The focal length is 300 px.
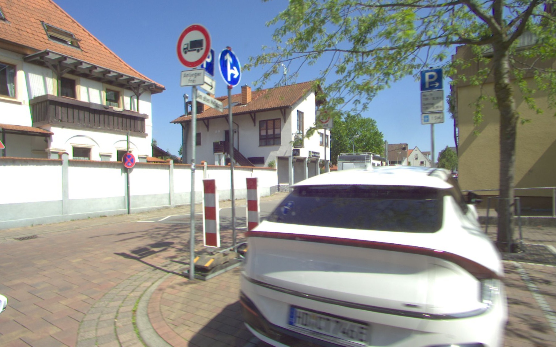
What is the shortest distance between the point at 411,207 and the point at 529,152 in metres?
10.8

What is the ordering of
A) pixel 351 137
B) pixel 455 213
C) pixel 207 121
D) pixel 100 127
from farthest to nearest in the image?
pixel 351 137, pixel 207 121, pixel 100 127, pixel 455 213

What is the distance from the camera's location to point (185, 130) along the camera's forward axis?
101 ft

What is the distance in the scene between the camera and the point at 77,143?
13.0m

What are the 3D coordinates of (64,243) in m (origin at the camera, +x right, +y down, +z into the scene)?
(-4.95, 1.56, 6.84)

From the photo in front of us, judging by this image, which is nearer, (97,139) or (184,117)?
(97,139)

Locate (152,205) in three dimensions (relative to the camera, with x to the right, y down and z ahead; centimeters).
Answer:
(-555, 136, 1314)

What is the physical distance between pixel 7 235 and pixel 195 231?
498 cm

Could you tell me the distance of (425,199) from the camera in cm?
214

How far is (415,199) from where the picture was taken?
2040mm

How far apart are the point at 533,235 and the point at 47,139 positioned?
1708 centimetres

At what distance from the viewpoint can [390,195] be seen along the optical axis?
2210mm

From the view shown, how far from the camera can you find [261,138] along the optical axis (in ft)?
89.1

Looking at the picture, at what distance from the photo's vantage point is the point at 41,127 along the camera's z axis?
12.6 metres

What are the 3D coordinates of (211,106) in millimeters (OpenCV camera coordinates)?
(-1058, -1030, 4787)

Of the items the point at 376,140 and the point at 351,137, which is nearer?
the point at 376,140

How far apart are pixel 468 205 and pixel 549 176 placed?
30.9 ft

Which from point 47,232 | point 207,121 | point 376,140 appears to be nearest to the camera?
point 47,232

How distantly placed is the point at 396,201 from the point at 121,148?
15315mm

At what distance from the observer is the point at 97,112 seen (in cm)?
1381

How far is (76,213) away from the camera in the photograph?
1040 centimetres

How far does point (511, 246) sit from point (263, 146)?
2225 centimetres

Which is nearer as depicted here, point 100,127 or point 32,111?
point 32,111
